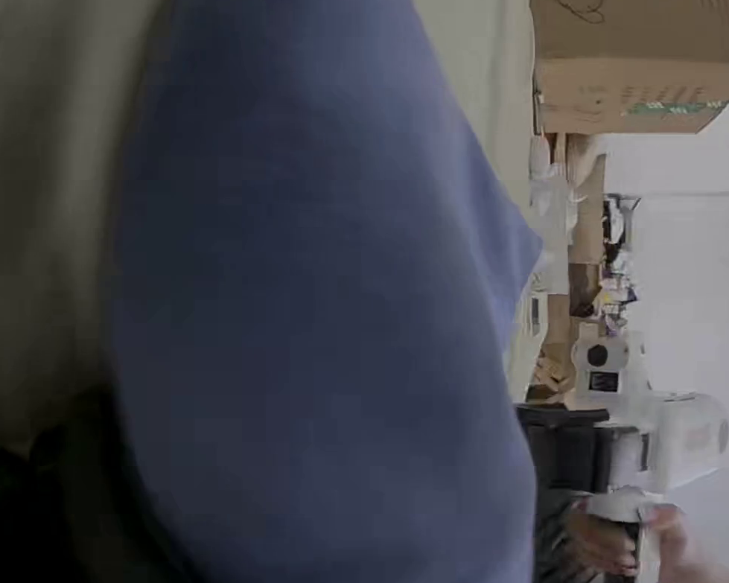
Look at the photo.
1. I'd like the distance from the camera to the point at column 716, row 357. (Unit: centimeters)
The depth is 225.0 centimeters.
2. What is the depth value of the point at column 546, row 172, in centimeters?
That's 63.3 centimeters.
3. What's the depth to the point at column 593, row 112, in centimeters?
Looks like 86.6 centimeters.
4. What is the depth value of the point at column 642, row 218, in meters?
The point at column 642, row 218 sits about 2.373 meters away.
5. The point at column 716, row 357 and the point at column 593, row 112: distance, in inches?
Best guess: 98.6 inches.
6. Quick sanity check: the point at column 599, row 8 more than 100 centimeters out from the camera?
no
